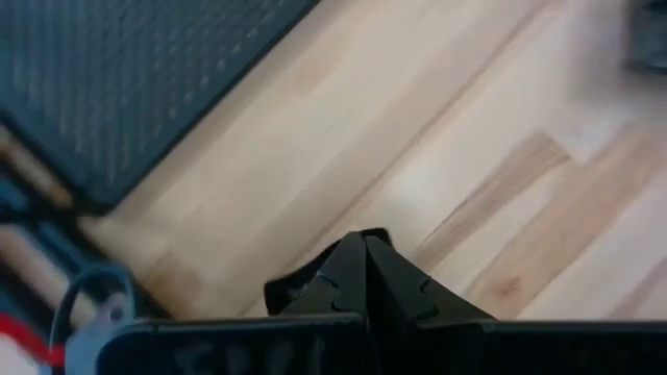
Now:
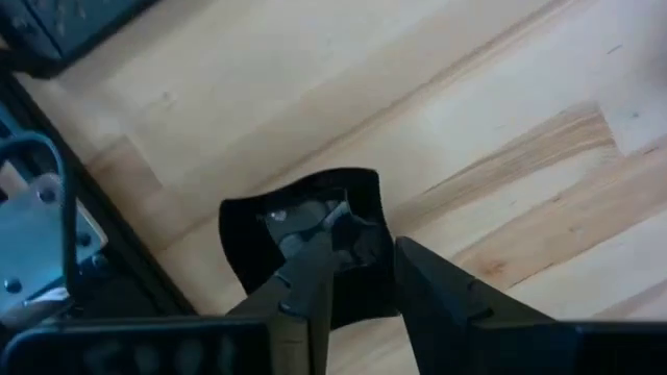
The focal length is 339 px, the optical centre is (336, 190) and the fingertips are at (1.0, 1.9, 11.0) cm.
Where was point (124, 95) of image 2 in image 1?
[167, 215]
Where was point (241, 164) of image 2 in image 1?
[270, 249]
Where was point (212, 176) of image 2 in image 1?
[246, 266]
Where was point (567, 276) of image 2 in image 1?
[575, 279]
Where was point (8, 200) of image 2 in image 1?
[80, 330]
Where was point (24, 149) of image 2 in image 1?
[93, 279]
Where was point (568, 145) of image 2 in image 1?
[535, 168]
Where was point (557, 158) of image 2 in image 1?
[530, 180]
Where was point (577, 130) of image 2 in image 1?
[538, 155]
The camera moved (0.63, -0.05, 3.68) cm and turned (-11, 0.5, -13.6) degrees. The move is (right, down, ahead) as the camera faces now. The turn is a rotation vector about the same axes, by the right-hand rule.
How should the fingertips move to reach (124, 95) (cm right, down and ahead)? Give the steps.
Match in image 1: (167, 215)
Lens distortion: small
With the camera's turn undone = (167, 215) rotated by (11, -0.5, 13.6) degrees = (167, 108)
Parallax in x = 167 - 124 = 43 px
Pixels from centre = 167 - 336 = -169 px
Depth = (focal length * move right - pixels from centre * move ahead) / parallax = (339 * 0.63 - (-169) * 3.68) / 43 = (213.57 - (-621.92)) / 43 = 835.49 / 43 = 19.4 cm
Right of the camera ≈ -12.3 cm
Down from the camera ≈ -5.5 cm
Offset = (right, down, depth) - fingertips = (-12.3, -5.5, 19.4) - (1.0, 1.9, 11.0) = (-13.3, -7.4, 8.4) cm
Between the fingers? no
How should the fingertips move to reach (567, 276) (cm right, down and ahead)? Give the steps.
Match in image 1: (575, 279)
Lens distortion: small
With the camera's turn undone = (575, 279) rotated by (11, -0.5, 13.6) degrees = (541, 262)
Parallax in x = 541 - 567 = -26 px
Pixels from centre = 541 - 336 = 205 px
Depth = (focal length * move right - pixels from centre * move ahead) / parallax = (339 * 0.63 - 205 * 3.68) / (-26) = (213.57 - 754.4) / (-26) = -540.83 / (-26) = 20.8 cm
Right of the camera ≈ 14.4 cm
Down from the camera ≈ 5.4 cm
Offset = (right, down, depth) - fingertips = (14.4, 5.4, 20.8) - (1.0, 1.9, 11.0) = (13.4, 3.5, 9.8) cm
Between the fingers? no
